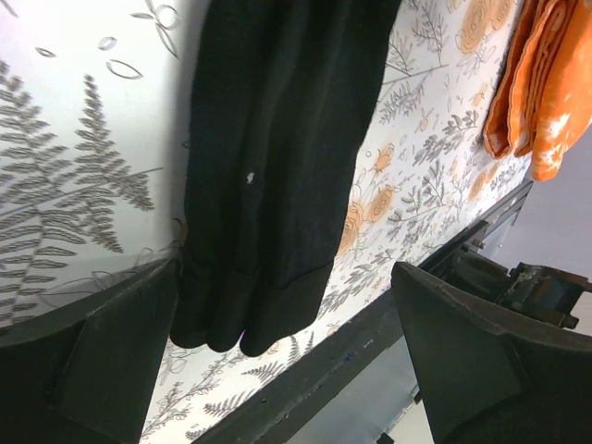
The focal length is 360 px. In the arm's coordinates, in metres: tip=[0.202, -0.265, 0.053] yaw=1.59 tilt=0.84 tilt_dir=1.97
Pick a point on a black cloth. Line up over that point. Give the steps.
Black cloth: at (289, 79)
Where the gripper would land: (259, 252)
Gap right in the image ≈ 0.016 m
Gap up in the image ≈ 0.070 m
Image right, in the arm's axes = (cos(yaw), sin(yaw)) = (cos(1.59), sin(1.59)) = (-0.019, 1.000)
Image up, in the arm's axes = (-sin(yaw), cos(yaw)) = (-1.000, -0.019)
Move = gap right * image right + gap up * image up = 0.016 * (-0.019, 1.000) + 0.070 * (-1.000, -0.019) = (-0.070, 0.015) m
Target = tip + move = (0.202, -0.265) + (-0.070, 0.015) = (0.132, -0.250) m
Distance to move = sqrt((-0.070)^2 + 0.015^2) = 0.072 m
Lined up before moving (within 0.02 m)? 0.072 >= 0.02, so no
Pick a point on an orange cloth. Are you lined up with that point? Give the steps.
Orange cloth: at (539, 116)
Where the gripper would land: (259, 252)
Gap right in the image ≈ 0.313 m
Gap up in the image ≈ -0.003 m
Image right, in the arm's axes = (cos(yaw), sin(yaw)) = (cos(1.59), sin(1.59)) = (-0.019, 1.000)
Image up, in the arm's axes = (-sin(yaw), cos(yaw)) = (-1.000, -0.019)
Move = gap right * image right + gap up * image up = 0.313 * (-0.019, 1.000) + (-0.003) * (-1.000, -0.019) = (-0.003, 0.313) m
Target = tip + move = (0.202, -0.265) + (-0.003, 0.313) = (0.199, 0.048) m
Distance to move = sqrt((-0.003)^2 + 0.313^2) = 0.313 m
Lined up (within 0.02 m)? 0.313 >= 0.02, so no
